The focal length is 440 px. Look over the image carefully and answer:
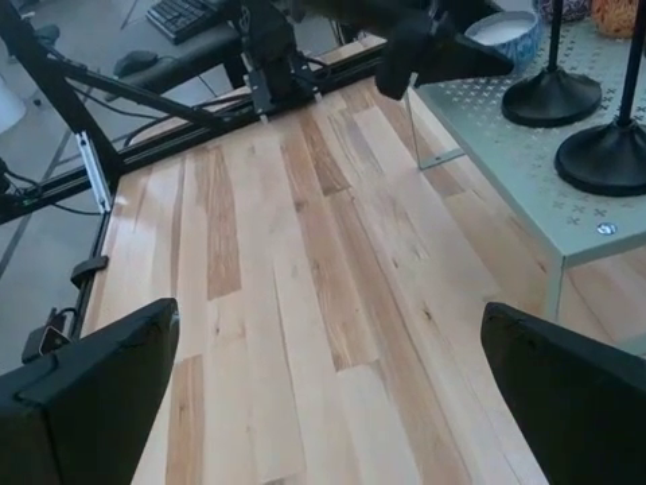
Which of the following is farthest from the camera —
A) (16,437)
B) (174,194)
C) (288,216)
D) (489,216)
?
(174,194)

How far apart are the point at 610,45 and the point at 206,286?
47.9 centimetres

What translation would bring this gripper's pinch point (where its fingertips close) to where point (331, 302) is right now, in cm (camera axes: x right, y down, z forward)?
(0.6, 4.5, 36.3)

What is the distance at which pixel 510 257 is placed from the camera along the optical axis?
0.451m

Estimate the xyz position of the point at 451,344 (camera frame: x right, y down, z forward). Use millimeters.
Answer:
(115, 92, 404)

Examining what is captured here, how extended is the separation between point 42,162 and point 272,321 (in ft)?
10.524

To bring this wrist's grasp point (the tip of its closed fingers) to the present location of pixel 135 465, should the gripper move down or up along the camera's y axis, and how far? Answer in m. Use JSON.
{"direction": "down", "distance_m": 0.025}

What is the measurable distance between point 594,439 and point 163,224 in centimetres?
66.3

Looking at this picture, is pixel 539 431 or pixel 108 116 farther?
pixel 108 116

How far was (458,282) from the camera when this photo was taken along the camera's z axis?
1.469 ft

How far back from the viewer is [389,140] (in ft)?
2.126

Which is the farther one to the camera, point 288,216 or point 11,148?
point 11,148

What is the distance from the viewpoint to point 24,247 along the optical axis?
2376 mm

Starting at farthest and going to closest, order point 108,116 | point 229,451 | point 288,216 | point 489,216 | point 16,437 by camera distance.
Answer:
point 108,116
point 288,216
point 489,216
point 229,451
point 16,437

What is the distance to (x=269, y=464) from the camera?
1.211 feet

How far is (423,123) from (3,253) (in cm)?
265.0

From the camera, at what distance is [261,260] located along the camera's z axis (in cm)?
54.8

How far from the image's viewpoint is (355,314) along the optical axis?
454 millimetres

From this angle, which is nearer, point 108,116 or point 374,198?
point 374,198

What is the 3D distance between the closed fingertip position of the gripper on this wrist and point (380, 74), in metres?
0.299

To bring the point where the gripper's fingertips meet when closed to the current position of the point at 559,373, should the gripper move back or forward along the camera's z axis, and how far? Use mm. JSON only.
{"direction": "back", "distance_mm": 26}

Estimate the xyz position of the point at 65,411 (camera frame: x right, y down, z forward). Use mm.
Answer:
(-37, 24, 60)

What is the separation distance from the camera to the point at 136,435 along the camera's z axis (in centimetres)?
8.2

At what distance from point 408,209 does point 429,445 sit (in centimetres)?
27.6

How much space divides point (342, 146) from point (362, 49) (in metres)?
0.303

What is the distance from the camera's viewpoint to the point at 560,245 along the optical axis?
265mm

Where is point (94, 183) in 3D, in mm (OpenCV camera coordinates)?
(-403, -104, 742)
